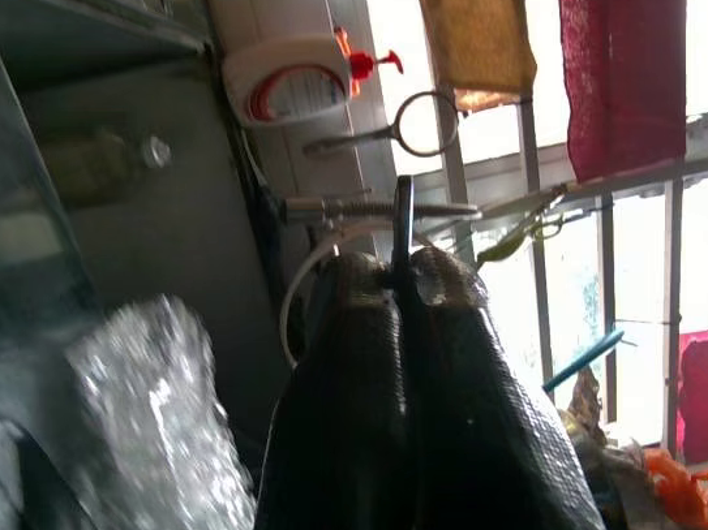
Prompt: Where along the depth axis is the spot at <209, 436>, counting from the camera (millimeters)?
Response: 151 millimeters.

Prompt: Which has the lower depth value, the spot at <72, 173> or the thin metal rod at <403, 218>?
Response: The thin metal rod at <403, 218>.

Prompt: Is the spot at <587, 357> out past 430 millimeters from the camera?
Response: Yes.

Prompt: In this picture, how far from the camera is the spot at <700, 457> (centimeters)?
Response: 87.1 centimeters.

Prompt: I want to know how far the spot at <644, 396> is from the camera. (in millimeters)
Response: 844 millimeters.

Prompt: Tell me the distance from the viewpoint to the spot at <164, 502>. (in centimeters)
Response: 12.9 centimeters.

